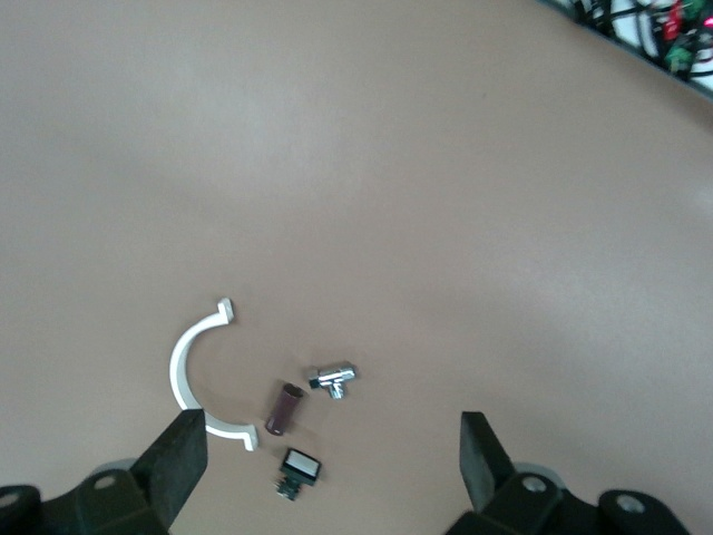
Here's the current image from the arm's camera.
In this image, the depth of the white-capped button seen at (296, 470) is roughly 55 centimeters.
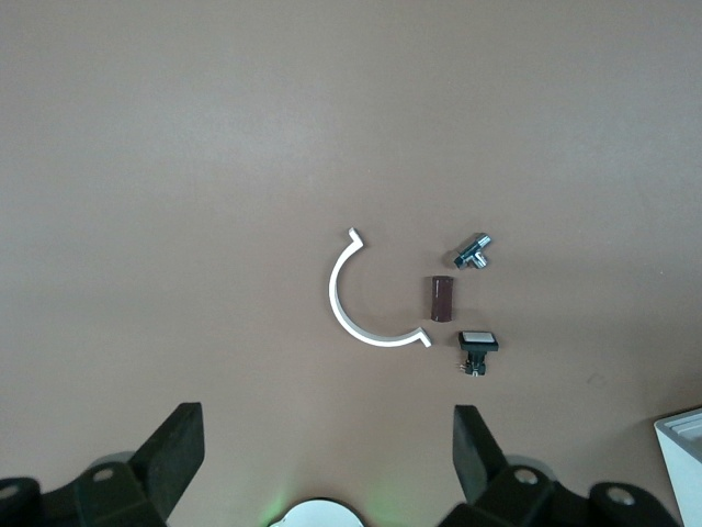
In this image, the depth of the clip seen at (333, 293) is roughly 60 centimeters.
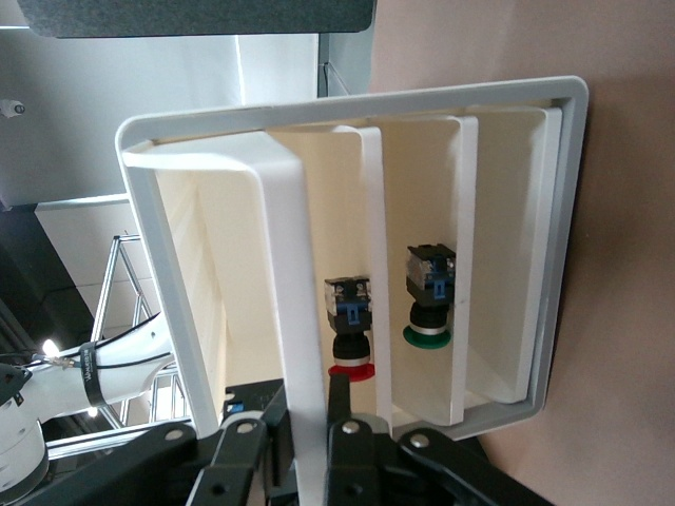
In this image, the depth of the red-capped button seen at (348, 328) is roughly 31 centimeters.
